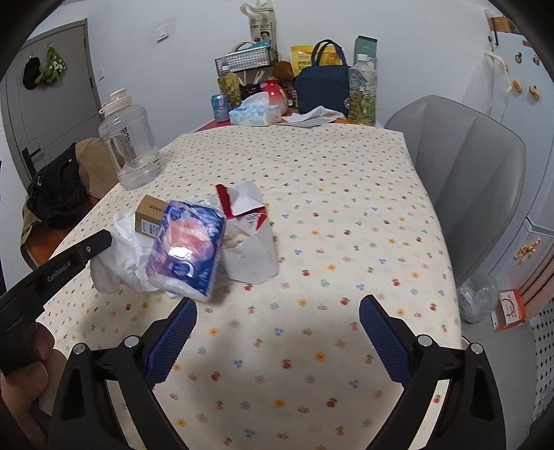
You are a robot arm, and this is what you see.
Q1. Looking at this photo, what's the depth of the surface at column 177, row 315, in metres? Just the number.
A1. 0.088

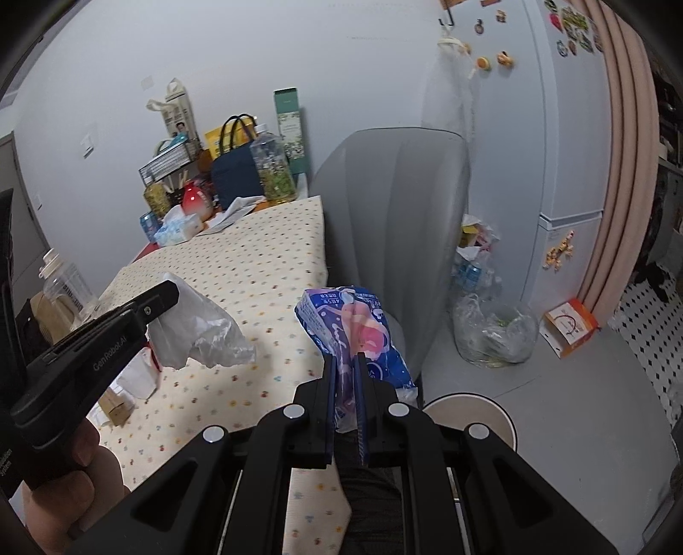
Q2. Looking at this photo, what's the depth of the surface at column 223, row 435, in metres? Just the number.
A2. 0.062

